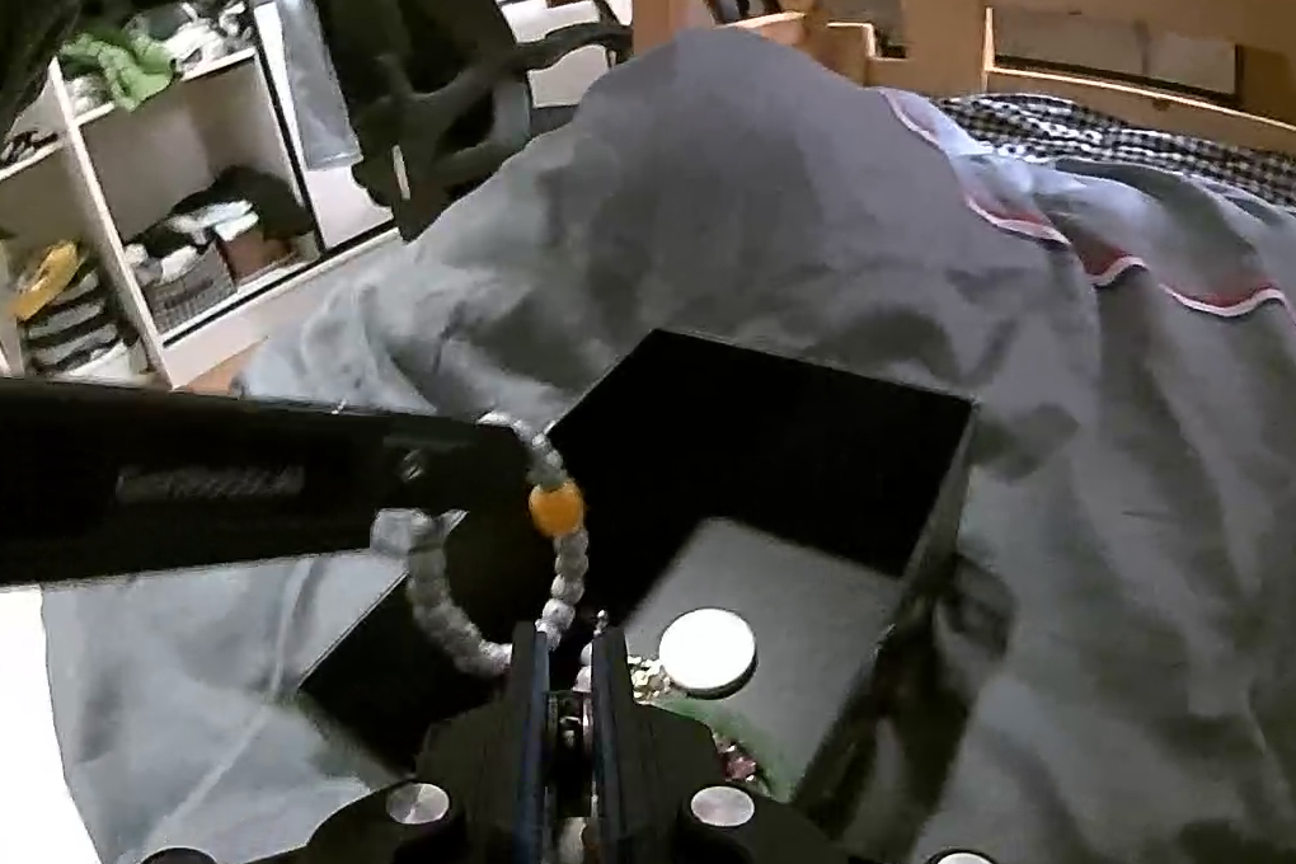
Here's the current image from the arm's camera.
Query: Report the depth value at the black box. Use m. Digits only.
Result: 0.265
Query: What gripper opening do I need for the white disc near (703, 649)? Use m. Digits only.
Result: 0.030
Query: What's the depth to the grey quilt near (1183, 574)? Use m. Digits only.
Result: 0.194
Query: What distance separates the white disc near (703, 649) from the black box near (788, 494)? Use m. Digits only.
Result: 0.064
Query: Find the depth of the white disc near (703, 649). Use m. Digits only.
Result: 0.238
